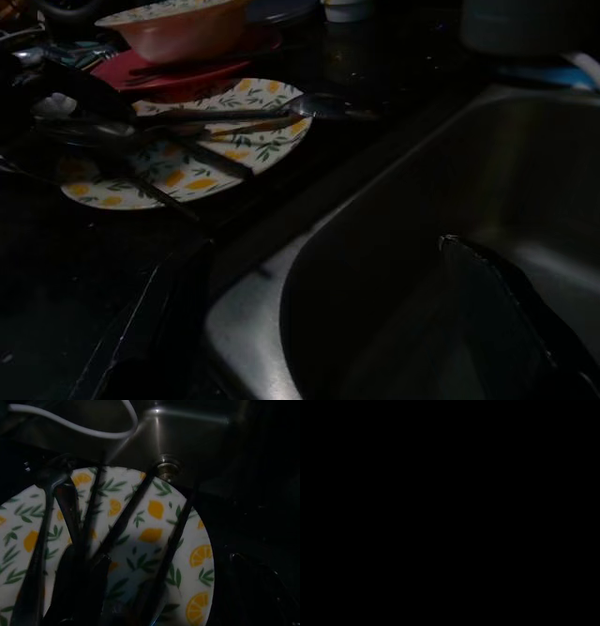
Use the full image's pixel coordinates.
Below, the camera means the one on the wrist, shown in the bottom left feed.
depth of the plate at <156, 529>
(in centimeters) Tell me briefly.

Looks like 16 cm.

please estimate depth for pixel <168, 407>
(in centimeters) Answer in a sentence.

It's about 65 cm away.

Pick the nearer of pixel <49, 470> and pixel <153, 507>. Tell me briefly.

Should be pixel <153, 507>.

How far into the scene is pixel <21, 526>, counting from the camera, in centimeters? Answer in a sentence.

I'd say 18 cm.

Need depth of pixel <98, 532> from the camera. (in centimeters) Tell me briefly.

16 cm.

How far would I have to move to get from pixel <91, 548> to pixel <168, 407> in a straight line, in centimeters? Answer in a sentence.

It's about 60 cm.

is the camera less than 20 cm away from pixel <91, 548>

yes

